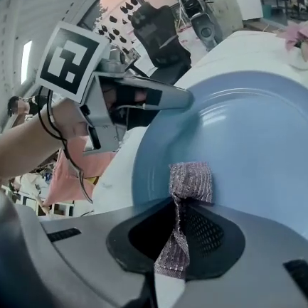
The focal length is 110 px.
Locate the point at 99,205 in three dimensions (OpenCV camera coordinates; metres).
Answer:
(-0.139, 0.127, 0.256)

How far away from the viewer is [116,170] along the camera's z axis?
252 millimetres

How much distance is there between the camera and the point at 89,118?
0.11m

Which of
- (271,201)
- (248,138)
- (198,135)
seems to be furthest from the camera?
(198,135)

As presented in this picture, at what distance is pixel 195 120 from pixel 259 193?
0.13 m

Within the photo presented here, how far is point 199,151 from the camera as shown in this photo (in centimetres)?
13.6

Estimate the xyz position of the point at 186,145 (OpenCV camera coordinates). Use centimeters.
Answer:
(4.6, -1.2, 15.1)

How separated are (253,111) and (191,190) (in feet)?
0.43

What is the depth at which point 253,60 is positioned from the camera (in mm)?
107

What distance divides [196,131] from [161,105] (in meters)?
0.06

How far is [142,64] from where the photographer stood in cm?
238.3

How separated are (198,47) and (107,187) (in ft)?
9.49

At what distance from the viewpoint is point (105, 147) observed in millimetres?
161

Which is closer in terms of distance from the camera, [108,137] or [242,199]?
[242,199]

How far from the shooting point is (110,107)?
0.12m

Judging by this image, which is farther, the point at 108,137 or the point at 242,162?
the point at 108,137

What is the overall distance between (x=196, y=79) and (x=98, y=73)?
196mm

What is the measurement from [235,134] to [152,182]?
0.13 m

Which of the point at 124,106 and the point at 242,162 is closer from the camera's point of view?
the point at 242,162

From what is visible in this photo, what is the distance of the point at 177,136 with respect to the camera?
0.16m

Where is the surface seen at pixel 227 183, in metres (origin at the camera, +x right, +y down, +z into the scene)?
(0.081, 0.036, 0.101)

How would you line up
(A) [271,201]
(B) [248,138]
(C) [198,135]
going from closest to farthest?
(A) [271,201] < (B) [248,138] < (C) [198,135]

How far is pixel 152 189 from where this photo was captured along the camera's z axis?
6.01 inches
